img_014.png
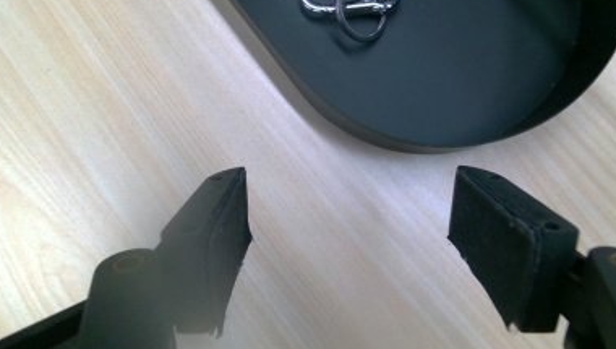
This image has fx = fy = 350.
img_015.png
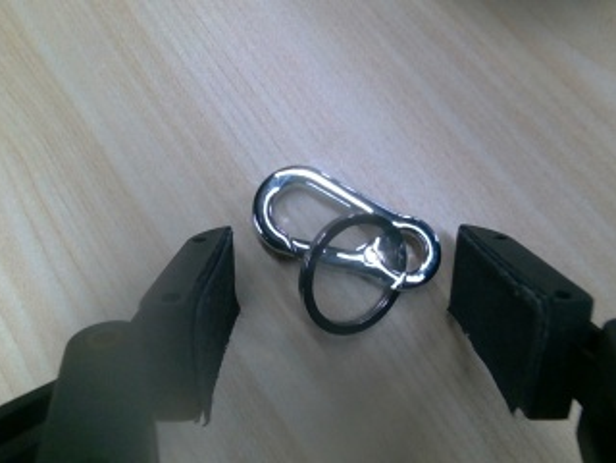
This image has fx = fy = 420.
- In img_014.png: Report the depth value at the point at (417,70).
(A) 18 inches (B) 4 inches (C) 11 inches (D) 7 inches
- (D)
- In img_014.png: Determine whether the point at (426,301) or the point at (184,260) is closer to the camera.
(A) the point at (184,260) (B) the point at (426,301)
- (A)
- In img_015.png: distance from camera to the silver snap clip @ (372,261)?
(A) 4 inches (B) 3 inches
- (A)
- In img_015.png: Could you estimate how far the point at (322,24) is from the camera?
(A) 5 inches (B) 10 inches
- (A)
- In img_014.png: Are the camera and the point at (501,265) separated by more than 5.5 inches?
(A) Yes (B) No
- (B)
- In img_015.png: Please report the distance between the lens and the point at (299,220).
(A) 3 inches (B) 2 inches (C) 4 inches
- (C)
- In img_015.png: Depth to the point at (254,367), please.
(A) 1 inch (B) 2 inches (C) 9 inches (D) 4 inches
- (D)
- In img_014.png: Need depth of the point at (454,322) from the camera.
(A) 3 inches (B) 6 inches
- (B)
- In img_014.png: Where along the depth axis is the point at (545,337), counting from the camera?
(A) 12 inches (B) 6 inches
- (B)
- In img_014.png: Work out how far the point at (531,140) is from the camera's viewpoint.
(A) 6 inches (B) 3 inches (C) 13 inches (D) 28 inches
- (A)
